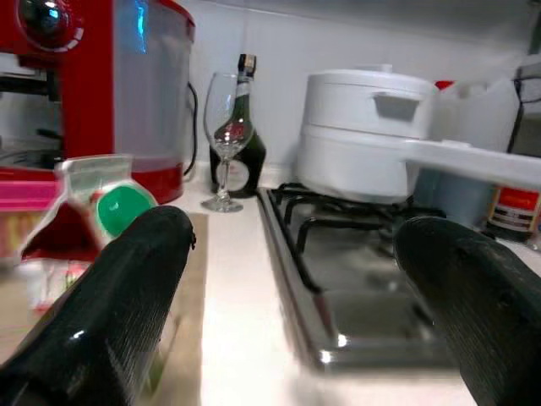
deeper object, the hob seen at <355, 261> vs the white lidded pot seen at <368, 131>: The white lidded pot.
farther target (the surface at <213, 275>, the surface at <499, 188>): The surface at <499, 188>.
camera range gap the surface at <12, 212> over the surface at <116, 186>: 0.063 m.
greater camera distance (the surface at <258, 354>, the surface at <249, 14>): The surface at <249, 14>.
the dark bottle seen at <243, 128> depth (from camera): 0.545 m.
